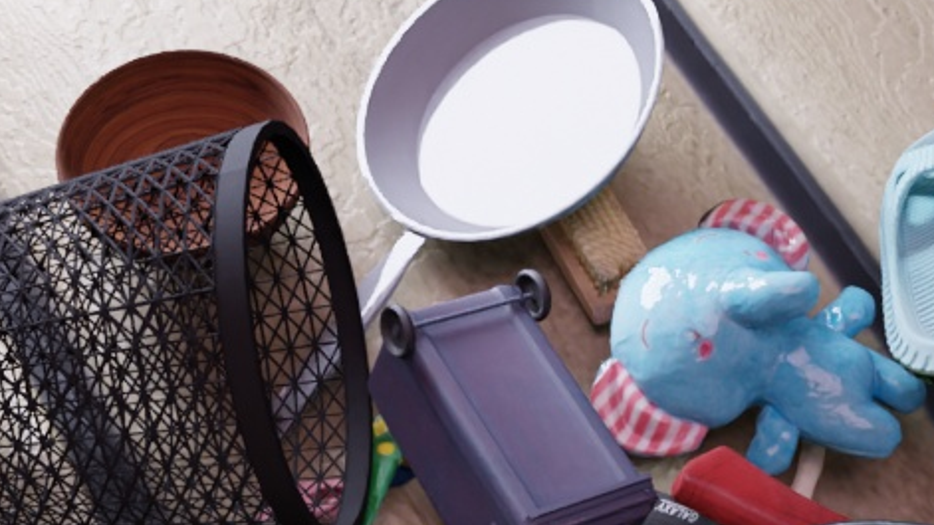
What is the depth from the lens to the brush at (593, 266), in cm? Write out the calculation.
Opposite edges: (546, 225), (606, 326)
Real span across the line of sight: about 7.1 cm
Apparent span = sqrt((606 - 546)^2 + (326 - 225)^2) = 117 px
Focal length: about 1820 px
Distance = focal length * real span / apparent span = 1820 * 7.1 / 117 = 110.4 cm
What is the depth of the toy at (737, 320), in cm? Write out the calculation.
Opposite edges: (590, 388), (925, 388)
Real span across the line of sight: about 18.6 cm
Apparent span = 925 - 590 = 335 px
Distance = focal length * real span / apparent span = 1820 * 18.6 / 335 = 101.1 cm
